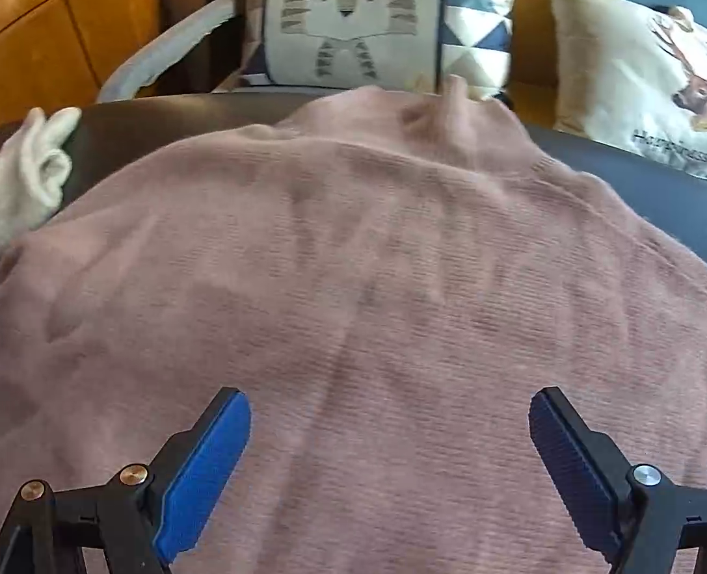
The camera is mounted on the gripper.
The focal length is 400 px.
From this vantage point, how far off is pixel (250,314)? Somewhere near 182 millimeters.
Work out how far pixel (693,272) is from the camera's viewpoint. Estimated at 173 millimeters.
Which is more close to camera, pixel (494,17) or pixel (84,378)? That would be pixel (84,378).
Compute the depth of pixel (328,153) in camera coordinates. Depth: 239 millimeters.
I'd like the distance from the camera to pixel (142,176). Approximately 252 millimeters.
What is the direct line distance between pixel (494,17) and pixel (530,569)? Straight line: 701 millimeters.
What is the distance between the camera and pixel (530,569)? Pixel (530,569) sits about 109 millimeters away.
